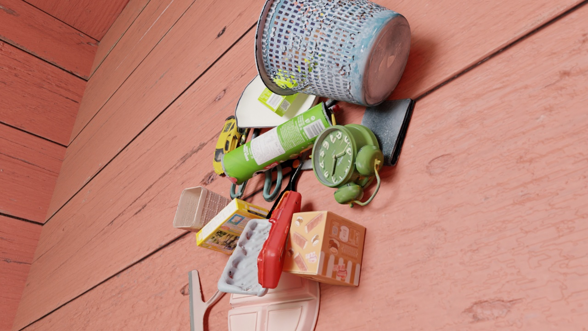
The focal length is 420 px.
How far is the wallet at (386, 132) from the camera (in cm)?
71.0
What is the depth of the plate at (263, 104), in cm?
94.6
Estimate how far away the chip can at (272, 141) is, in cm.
81.2
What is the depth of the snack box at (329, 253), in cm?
65.2
